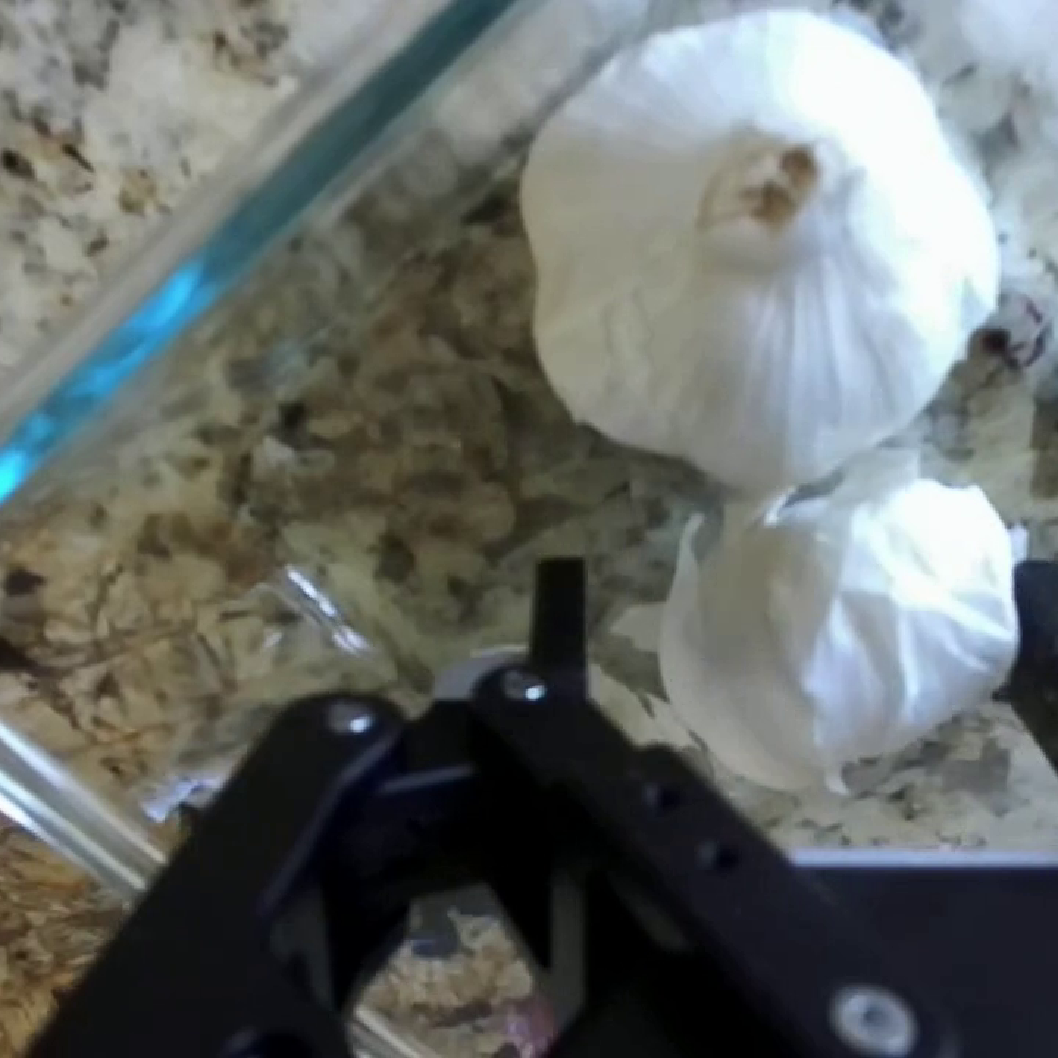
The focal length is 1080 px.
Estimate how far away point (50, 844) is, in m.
0.213
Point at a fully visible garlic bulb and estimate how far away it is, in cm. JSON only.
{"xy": [758, 222], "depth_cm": 11.9}
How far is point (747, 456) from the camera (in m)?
0.141
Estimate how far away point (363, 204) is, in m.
0.165
